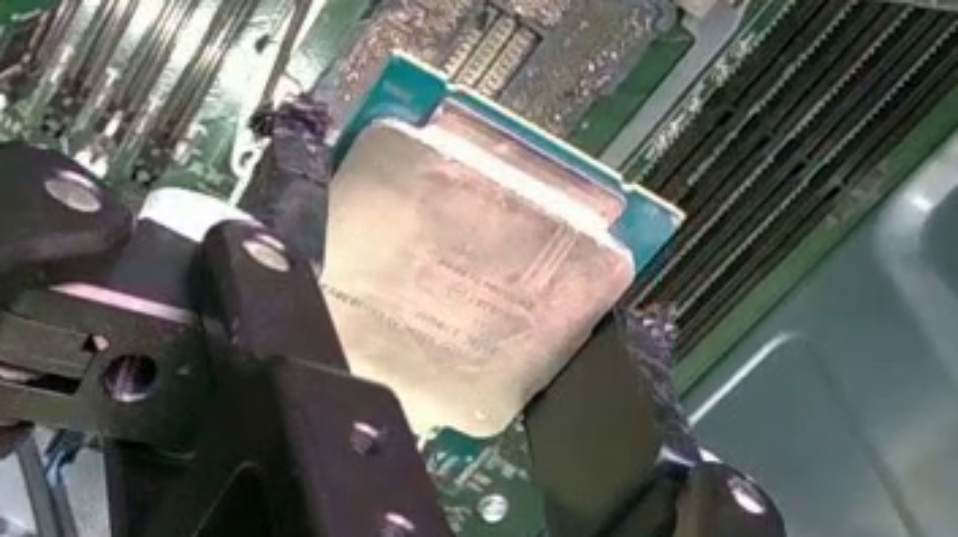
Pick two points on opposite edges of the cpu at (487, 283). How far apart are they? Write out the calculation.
True span ~ 4.2 cm
Edges: (329, 188), (582, 340)
Apparent span = sqrt((582 - 329)**2 + (340 - 188)**2) = 295 px
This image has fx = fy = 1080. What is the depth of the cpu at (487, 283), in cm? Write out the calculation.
Distance = focal length * true span / apparent span = 1080 * 4.2 / 295 = 15.4 cm
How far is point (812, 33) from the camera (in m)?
0.211
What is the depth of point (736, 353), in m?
0.253
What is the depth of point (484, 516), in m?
0.287
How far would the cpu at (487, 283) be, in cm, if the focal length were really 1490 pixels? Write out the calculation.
Distance = focal length * true span / apparent span = 1490 * 4.2 / 295 = 21.2 cm
